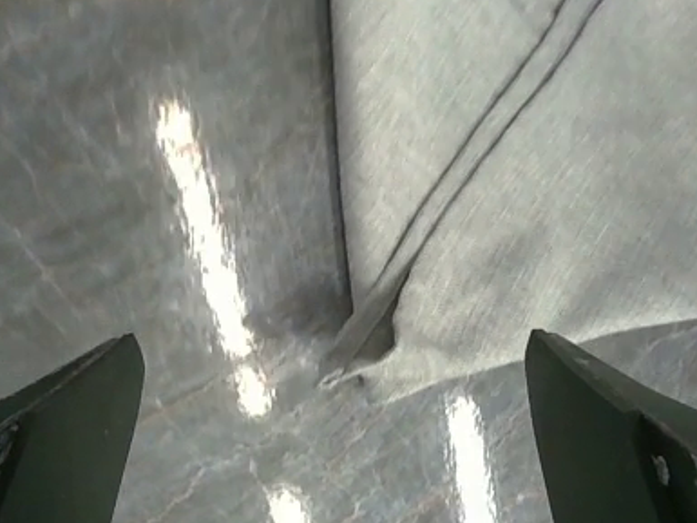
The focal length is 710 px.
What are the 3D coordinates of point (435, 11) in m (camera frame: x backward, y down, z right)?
(-0.263, -0.093, 0.032)

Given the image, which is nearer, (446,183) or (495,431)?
(446,183)

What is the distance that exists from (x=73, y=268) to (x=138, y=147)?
43 mm

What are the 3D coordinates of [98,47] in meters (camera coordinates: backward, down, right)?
(-0.208, -0.063, -0.074)

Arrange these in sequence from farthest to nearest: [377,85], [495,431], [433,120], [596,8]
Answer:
[495,431] > [596,8] > [433,120] > [377,85]

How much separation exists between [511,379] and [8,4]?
0.25 metres

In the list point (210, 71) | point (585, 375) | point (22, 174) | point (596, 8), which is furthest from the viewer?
point (596, 8)

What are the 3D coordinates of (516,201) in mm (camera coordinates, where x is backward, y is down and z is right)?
(-306, -26, 72)

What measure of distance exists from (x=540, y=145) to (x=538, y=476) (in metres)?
0.17

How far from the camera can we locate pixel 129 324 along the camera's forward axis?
232mm

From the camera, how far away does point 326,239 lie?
26.3 cm

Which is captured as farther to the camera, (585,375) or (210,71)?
(210,71)

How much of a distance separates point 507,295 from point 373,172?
0.268 ft

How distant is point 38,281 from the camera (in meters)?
0.21

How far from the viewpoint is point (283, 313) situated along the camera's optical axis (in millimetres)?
261

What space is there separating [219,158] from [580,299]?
17.0 centimetres

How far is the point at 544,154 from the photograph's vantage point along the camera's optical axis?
1.014ft

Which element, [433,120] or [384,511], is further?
[384,511]

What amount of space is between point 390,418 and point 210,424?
0.263 feet

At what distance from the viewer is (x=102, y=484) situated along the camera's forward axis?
0.12m

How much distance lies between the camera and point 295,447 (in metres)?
0.28

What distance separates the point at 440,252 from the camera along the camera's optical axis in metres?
0.29

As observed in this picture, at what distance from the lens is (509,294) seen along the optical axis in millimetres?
299
